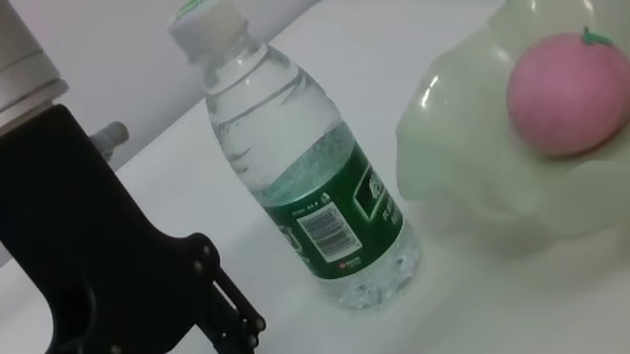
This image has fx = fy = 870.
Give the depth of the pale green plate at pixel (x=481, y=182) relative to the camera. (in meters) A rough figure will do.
Roughly 0.48 meters
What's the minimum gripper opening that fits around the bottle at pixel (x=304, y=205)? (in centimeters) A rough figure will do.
Roughly 6 centimeters
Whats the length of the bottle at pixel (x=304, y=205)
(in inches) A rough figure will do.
Roughly 7 inches
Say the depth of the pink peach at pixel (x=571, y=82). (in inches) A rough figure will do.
Roughly 17 inches
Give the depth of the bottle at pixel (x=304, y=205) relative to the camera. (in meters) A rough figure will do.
Roughly 0.43 meters
